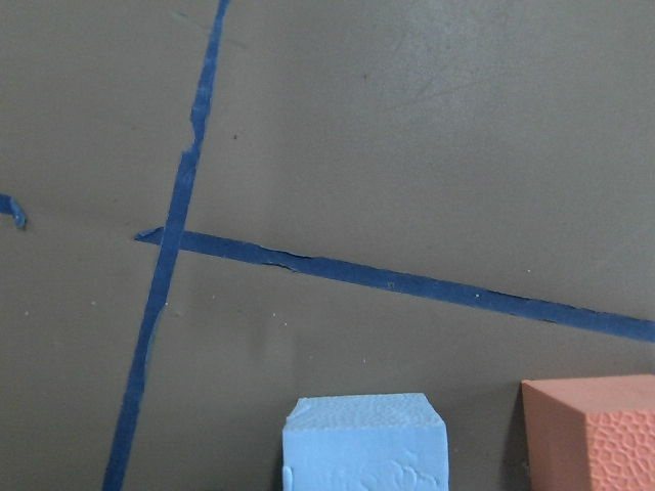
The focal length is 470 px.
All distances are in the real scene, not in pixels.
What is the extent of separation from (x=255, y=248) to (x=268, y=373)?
6.2 cm

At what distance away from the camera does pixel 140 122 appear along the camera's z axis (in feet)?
0.801

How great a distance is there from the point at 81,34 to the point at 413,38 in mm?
175

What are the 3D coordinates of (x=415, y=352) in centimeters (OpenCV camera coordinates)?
(4.1, 5.2, 22.6)

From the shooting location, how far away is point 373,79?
239 millimetres

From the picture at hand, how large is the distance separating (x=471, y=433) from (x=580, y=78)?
0.180 m

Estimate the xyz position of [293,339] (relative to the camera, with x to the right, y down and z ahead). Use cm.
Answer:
(-1.7, 4.6, 23.0)

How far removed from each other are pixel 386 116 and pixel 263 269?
0.098 m

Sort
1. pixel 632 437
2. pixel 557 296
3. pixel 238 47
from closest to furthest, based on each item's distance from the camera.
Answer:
pixel 632 437
pixel 557 296
pixel 238 47

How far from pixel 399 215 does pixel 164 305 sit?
0.409 ft

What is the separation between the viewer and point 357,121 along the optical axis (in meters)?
0.238

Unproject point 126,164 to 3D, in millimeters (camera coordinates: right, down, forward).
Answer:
(-104, -41, 243)

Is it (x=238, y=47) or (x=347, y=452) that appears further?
(x=238, y=47)

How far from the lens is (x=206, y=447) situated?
0.227 m

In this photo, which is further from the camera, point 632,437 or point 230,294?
point 230,294

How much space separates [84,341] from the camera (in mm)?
235

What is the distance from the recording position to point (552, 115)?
9.16 inches

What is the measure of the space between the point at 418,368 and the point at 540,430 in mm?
57

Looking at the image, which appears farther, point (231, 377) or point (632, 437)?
point (231, 377)

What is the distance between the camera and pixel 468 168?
0.763 ft

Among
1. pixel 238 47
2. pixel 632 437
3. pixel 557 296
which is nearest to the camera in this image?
pixel 632 437

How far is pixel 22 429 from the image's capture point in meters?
0.233

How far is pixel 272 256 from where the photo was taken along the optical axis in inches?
9.22
